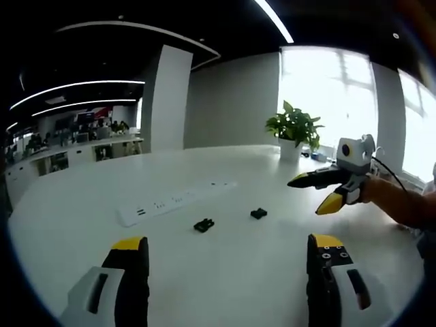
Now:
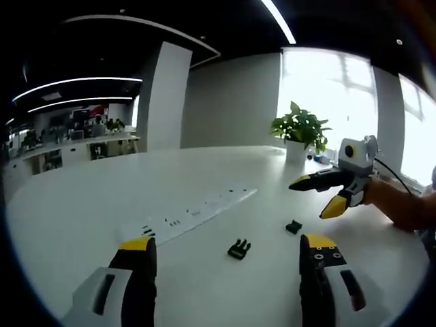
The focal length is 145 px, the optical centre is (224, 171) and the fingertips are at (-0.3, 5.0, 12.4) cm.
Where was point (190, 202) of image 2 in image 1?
[188, 197]
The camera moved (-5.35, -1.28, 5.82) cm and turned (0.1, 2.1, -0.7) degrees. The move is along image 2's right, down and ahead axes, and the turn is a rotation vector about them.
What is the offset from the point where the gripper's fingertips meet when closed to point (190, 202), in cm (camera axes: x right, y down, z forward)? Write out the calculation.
In image 1: (188, 197)
Lens distortion: too large to triangulate
Depth by eye ≈ 26.0 cm
Right of the camera ≈ -6.3 cm
Down from the camera ≈ 5.9 cm
Offset = (right, down, depth) - fingertips = (-6.3, 5.9, 26.0) - (-0.3, 5.0, 12.4) = (-6.0, 0.9, 13.6) cm
Between the fingers? no
